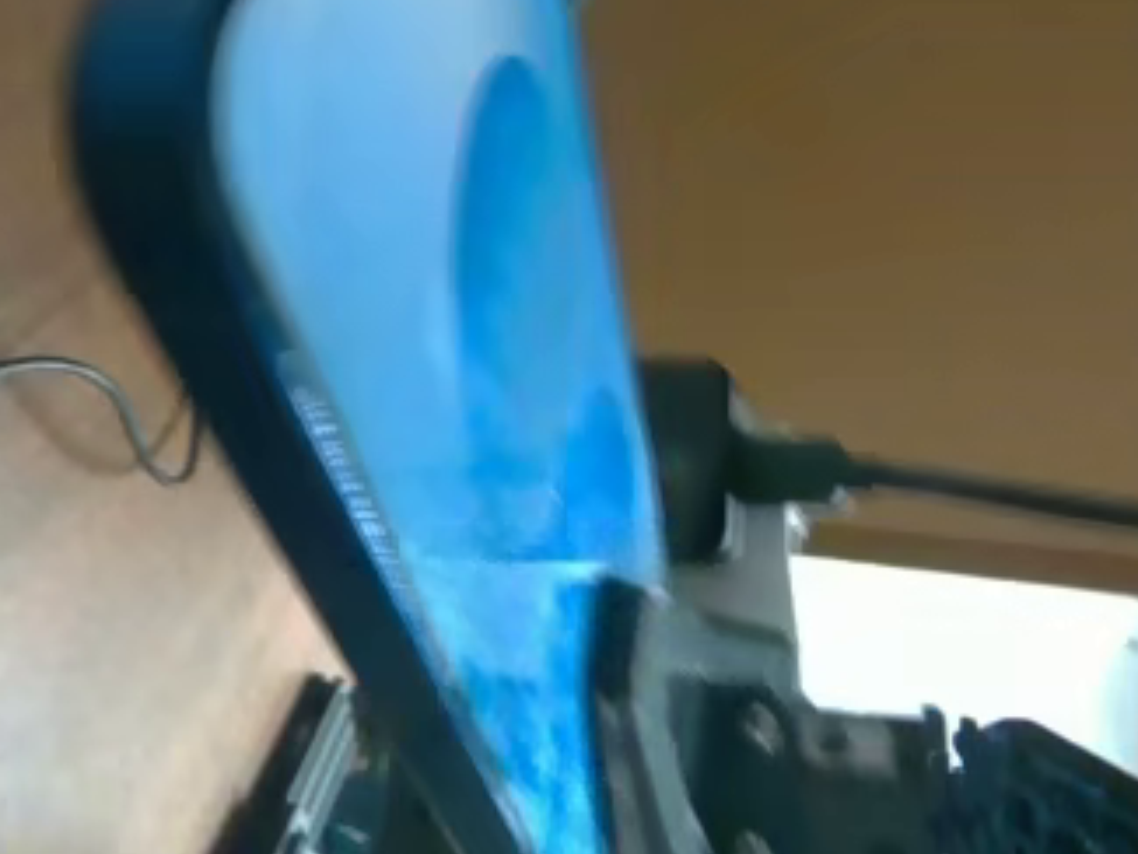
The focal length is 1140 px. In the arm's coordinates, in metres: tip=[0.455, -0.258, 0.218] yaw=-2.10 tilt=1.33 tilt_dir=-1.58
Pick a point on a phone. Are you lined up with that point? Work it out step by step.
Phone: pixel (334, 138)
Where the gripper would land if lowered vertically: (446, 768)
Error right in the picture ≈ -0.035 m
Error up in the picture ≈ 0.044 m
Picture right, in the arm's axes = (cos(yaw), sin(yaw)) = (cos(-2.10), sin(-2.10)) = (-0.505, -0.863)
Picture up, in the arm's axes = (-sin(yaw), cos(yaw)) = (0.863, -0.505)
Move = error right · picture right + error up · picture up = -0.035 · (-0.505, -0.863) + 0.044 · (0.863, -0.505) = (0.056, 0.008) m
Target = tip + move = (0.455, -0.258) + (0.056, 0.008) = (0.511, -0.250) m
Distance to move = √(0.056² + 0.008²) = 0.057 m
Lined up (within 0.02 m)? 0.057 ≥ 0.02, so no
